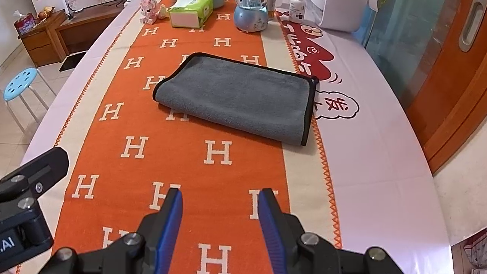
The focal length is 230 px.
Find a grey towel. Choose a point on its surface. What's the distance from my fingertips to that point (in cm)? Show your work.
Where the fingertips would meet: pixel (221, 196), depth ≈ 12.9 cm
Grey towel: pixel (266, 102), depth ≈ 43.8 cm
Ahead = object depth − fingertip depth = 43.8 − 12.9 = 30.9 cm
Right of the fingertips ≈ 8.9 cm
Down from the fingertips ≈ -9.4 cm
Straight-line distance = √(ahead² + right² + down²) = √(30.9² + 8.9² + (-9.4)²) = 33.5 cm
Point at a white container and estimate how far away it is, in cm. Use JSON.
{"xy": [298, 0], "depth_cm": 62.3}
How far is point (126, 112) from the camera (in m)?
0.456
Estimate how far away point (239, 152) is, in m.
0.387
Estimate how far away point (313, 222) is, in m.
0.304
